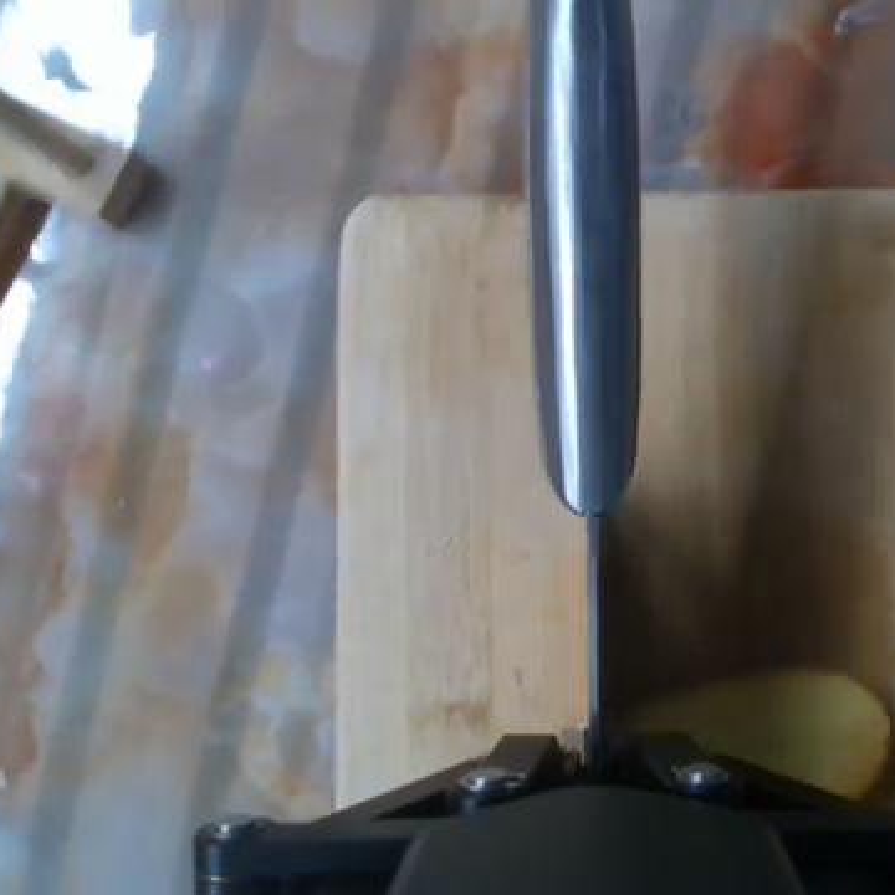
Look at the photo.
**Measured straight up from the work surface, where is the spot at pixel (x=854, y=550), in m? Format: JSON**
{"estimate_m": 0.017}

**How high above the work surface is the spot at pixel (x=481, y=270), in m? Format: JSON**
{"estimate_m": 0.019}

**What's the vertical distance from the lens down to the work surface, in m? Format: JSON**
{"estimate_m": 0.299}

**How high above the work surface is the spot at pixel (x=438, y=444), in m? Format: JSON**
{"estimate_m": 0.019}

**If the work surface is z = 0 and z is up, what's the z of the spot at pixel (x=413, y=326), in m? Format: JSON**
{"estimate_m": 0.019}

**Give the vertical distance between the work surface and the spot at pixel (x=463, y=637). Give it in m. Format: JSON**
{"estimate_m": 0.019}

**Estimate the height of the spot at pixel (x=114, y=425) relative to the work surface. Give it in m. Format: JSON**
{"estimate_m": 0.000}

